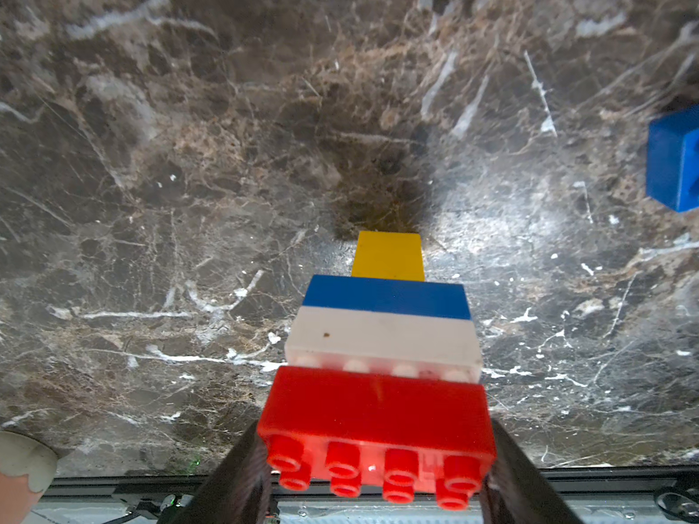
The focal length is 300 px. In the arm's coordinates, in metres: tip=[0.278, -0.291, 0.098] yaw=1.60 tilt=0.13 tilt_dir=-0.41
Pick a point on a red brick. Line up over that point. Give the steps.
Red brick: at (375, 413)
Where the gripper would land: (373, 439)
Gap right in the image ≈ 0.001 m
Gap up in the image ≈ 0.018 m
Image right, in the arm's axes = (cos(yaw), sin(yaw)) = (cos(1.60), sin(1.60)) = (-0.029, 1.000)
Image up, in the arm's axes = (-sin(yaw), cos(yaw)) = (-1.000, -0.029)
Move = gap right × image right + gap up × image up = 0.001 × (-0.029, 1.000) + 0.018 × (-1.000, -0.029) = (-0.018, 0.000) m
Target = tip + move = (0.278, -0.291) + (-0.018, 0.000) = (0.260, -0.291) m
Length of the move = √((-0.018)² + 0.000²) = 0.018 m
Lined up before moving (within 0.02 m)? 0.018 < 0.02, so yes
